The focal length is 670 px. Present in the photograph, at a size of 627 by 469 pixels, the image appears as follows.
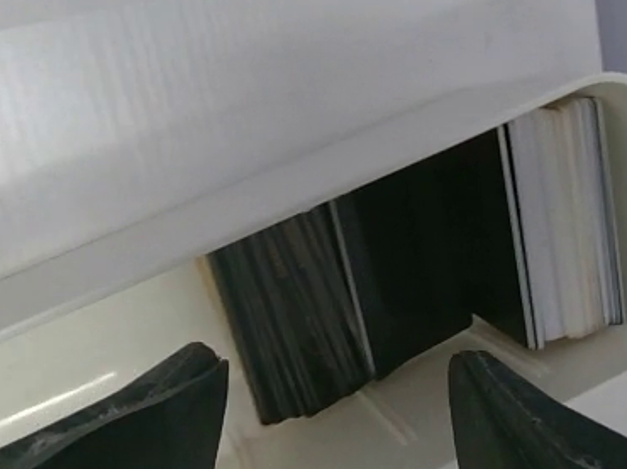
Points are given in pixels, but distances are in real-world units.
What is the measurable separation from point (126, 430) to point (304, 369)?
0.16 meters

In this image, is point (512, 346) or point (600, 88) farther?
point (512, 346)

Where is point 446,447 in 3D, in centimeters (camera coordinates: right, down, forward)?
(4.4, 7.1, 21.5)

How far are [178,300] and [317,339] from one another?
0.06 m

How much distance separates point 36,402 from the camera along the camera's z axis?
247mm

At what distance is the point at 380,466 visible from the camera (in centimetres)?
21.5

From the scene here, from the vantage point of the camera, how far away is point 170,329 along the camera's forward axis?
0.25 meters

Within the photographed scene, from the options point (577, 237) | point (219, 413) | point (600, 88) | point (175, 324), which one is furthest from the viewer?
point (175, 324)

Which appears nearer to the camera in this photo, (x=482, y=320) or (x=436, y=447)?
(x=436, y=447)

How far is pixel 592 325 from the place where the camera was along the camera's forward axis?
9.47 inches

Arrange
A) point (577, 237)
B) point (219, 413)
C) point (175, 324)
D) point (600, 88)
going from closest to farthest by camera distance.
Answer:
1. point (219, 413)
2. point (600, 88)
3. point (577, 237)
4. point (175, 324)

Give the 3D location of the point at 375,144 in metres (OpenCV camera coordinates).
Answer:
(0.021, -0.031, 0.229)

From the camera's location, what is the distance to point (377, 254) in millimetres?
255

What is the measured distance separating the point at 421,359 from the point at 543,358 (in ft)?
0.16

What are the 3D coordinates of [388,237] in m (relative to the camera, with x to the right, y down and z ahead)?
(0.029, 0.001, 0.256)

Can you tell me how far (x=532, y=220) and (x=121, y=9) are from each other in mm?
161

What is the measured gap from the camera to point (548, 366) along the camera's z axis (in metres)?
0.24

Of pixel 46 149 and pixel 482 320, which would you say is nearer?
pixel 46 149

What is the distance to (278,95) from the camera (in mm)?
255

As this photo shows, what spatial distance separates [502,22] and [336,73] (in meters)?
0.08

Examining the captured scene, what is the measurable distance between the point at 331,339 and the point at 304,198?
0.08 metres

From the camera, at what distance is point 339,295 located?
252 mm

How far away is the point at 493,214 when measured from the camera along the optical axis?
23.7cm
